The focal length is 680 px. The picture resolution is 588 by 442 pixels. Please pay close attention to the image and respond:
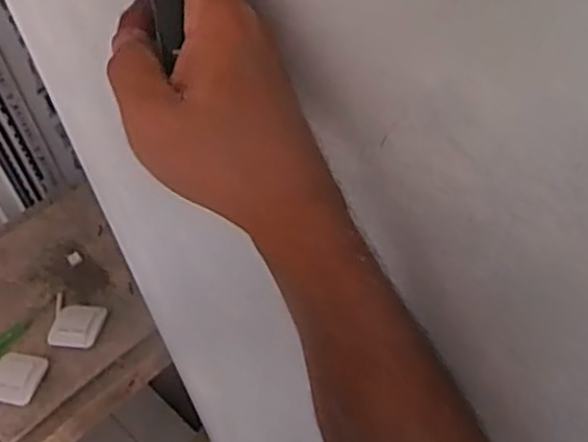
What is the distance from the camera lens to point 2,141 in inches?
53.98

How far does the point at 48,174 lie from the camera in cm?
144.1

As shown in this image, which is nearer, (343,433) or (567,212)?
(567,212)

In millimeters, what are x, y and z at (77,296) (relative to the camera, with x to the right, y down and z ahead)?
(-374, 130, 1187)

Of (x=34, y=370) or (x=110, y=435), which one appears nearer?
(x=34, y=370)

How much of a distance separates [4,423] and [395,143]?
3.138 ft

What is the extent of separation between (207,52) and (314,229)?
87 mm

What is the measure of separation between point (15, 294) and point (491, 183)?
44.20 inches

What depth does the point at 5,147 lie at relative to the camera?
1.38 metres

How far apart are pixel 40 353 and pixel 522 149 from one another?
1034mm

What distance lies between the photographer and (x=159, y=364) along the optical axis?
43.98 inches

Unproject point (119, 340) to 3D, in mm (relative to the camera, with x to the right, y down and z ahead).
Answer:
(-288, 197, 1131)

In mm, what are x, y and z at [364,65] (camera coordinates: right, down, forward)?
(30, -65, 285)

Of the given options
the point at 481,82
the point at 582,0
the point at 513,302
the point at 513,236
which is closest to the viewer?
the point at 582,0

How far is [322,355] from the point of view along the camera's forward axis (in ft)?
1.07

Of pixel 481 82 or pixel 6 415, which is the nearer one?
pixel 481 82

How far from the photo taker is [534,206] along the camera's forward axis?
0.26 metres

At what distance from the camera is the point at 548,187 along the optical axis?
249 millimetres

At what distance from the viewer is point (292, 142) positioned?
0.940ft

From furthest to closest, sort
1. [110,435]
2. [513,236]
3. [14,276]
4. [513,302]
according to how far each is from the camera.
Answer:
[110,435]
[14,276]
[513,302]
[513,236]

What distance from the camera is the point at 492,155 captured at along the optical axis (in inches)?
10.28

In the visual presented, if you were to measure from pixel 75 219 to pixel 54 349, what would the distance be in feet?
0.94

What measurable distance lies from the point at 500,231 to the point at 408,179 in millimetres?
49
